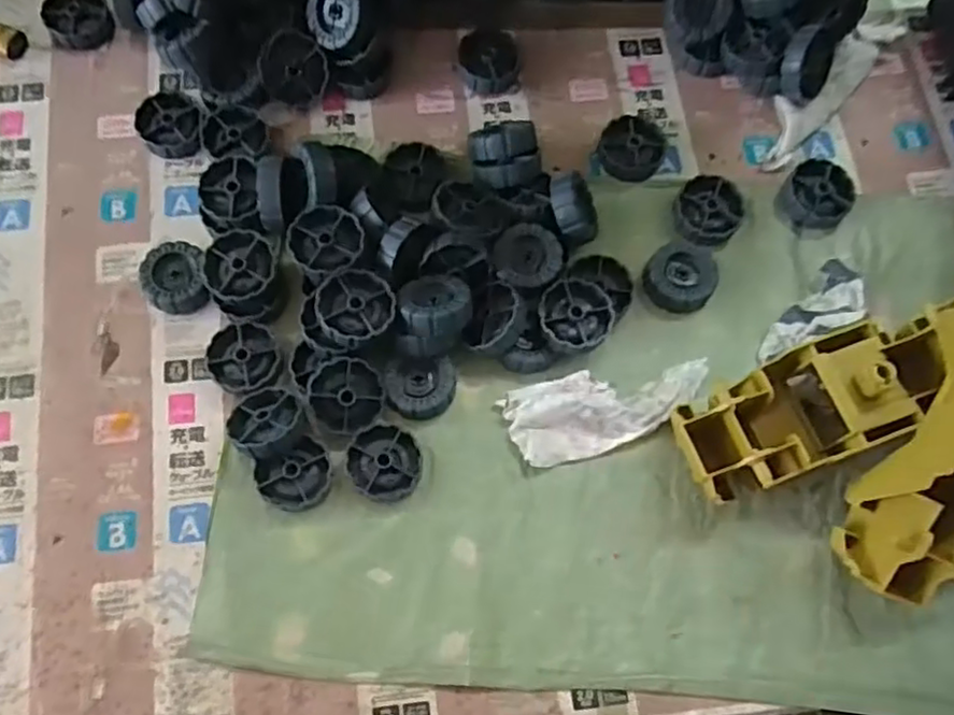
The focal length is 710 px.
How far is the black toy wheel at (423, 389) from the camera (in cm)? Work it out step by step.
Endpoints: (382, 384), (456, 384)
Actual size ≈ 3.9 cm
Size in pixels = 456 − 382 = 74 px
Depth = focal length × actual size / size in pixels = 710 × 3.9 / 74 = 37.4 cm
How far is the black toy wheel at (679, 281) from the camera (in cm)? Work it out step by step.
Endpoints: (641, 277), (718, 277)
Actual size ≈ 4.3 cm
Size in pixels = 718 − 641 = 77 px
Depth = focal length × actual size / size in pixels = 710 × 4.3 / 77 = 39.6 cm
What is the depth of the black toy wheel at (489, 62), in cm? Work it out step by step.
Endpoints: (489, 28), (489, 97)
Actual size ≈ 4.2 cm
Size in pixels = 97 − 28 = 69 px
Depth = focal length × actual size / size in pixels = 710 × 4.2 / 69 = 43.2 cm
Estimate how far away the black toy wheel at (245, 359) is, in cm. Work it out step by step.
Endpoints: (205, 359), (284, 359)
Actual size ≈ 4.3 cm
Size in pixels = 284 − 205 = 79 px
Depth = focal length × actual size / size in pixels = 710 × 4.3 / 79 = 38.6 cm
